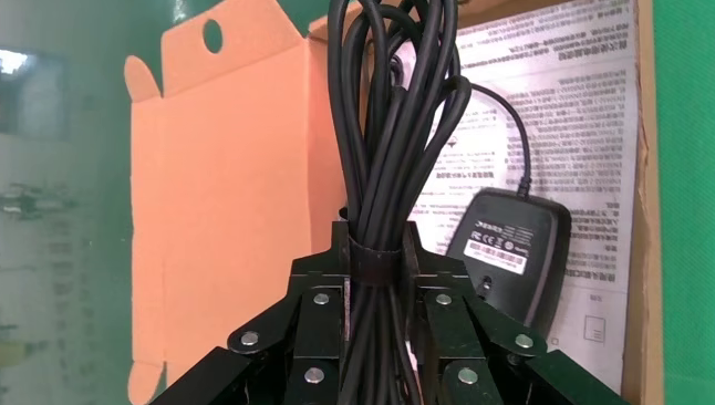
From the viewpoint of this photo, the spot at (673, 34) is 209 mm away.
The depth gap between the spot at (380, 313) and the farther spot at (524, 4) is 98 mm.
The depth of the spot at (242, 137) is 357 mm.
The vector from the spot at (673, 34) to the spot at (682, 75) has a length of 18 mm.
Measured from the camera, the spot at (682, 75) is 206 mm away.
